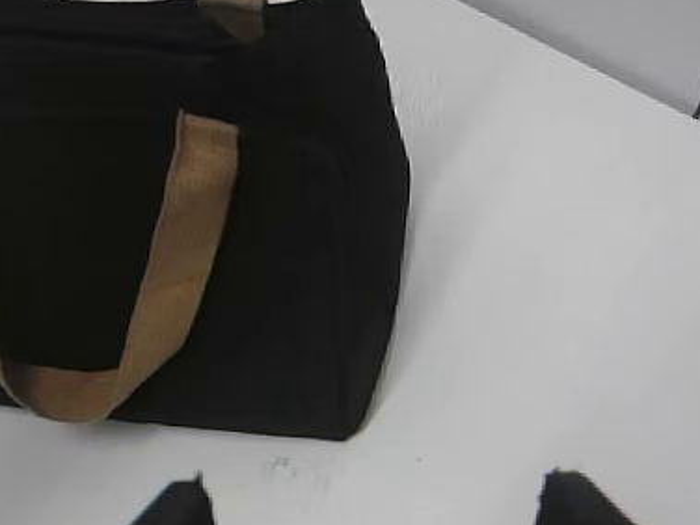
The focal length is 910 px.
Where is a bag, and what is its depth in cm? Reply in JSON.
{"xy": [80, 213], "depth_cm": 36.2}
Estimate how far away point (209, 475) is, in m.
0.46
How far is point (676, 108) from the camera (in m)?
0.56
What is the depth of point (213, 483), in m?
0.46
